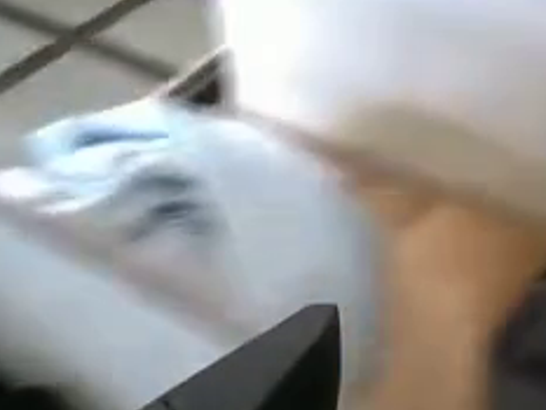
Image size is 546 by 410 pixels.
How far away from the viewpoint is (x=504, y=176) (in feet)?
1.476

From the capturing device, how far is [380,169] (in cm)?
51.1

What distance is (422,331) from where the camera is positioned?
0.418 meters

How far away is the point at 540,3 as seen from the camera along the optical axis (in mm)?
359

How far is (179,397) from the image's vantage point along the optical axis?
0.078 m

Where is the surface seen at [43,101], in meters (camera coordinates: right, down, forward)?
(-0.576, -0.269, 2.172)

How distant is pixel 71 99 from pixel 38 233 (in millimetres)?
2027

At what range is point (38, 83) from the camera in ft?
7.331

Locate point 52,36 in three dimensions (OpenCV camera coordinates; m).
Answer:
(-0.609, -0.485, 2.389)

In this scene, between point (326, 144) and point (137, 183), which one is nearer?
point (137, 183)

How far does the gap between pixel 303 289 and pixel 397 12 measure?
16.7 centimetres

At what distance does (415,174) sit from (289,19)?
0.126 metres

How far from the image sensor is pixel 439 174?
0.484 meters

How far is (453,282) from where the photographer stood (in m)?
0.439

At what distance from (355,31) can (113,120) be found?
0.142 m

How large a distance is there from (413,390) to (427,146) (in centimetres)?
15.9

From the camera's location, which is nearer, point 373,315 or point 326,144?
point 373,315

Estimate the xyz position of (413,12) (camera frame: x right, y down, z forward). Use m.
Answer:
(0.077, -0.106, 0.412)

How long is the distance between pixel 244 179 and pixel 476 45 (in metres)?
0.143

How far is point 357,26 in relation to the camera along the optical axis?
1.458ft
